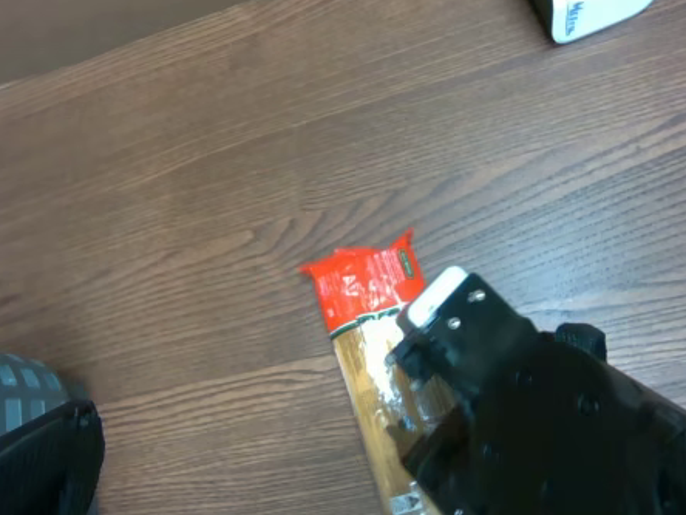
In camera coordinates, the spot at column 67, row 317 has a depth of 48.1 centimeters.
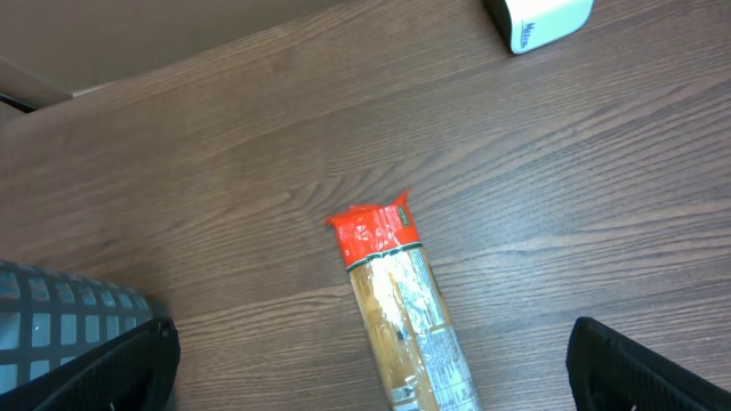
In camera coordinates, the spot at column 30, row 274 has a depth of 29.6 centimeters.
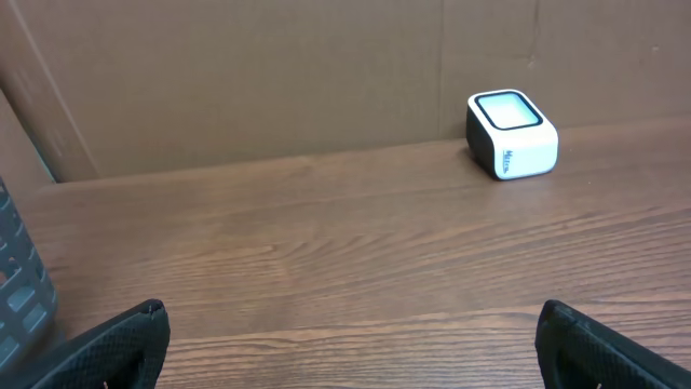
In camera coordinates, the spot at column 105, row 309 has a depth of 35.1 centimeters.
